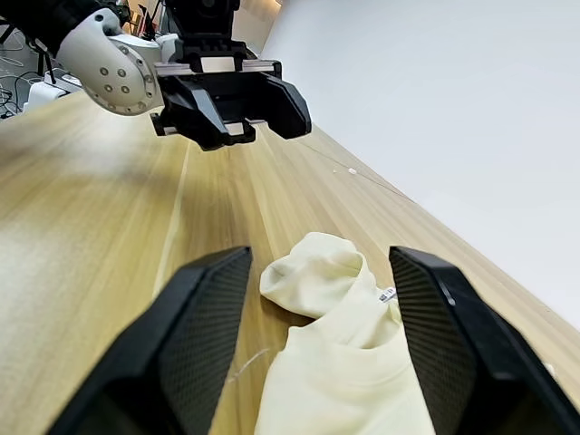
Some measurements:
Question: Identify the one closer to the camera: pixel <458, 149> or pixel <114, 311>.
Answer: Pixel <114, 311>.

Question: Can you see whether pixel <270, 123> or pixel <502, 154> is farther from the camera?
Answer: Pixel <502, 154>.

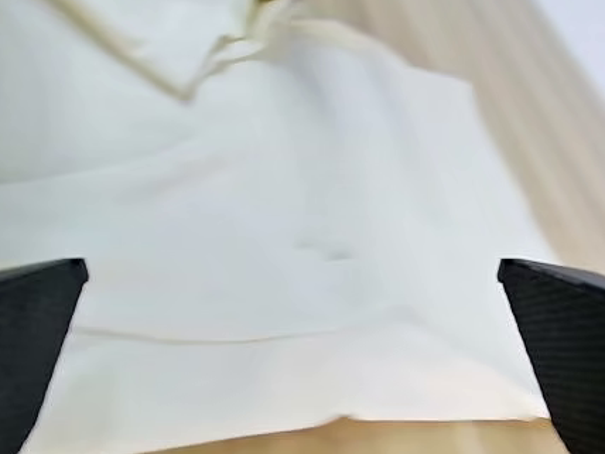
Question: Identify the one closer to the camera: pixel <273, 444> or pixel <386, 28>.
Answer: Pixel <273, 444>.

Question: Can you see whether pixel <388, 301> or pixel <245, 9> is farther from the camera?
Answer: Pixel <245, 9>.

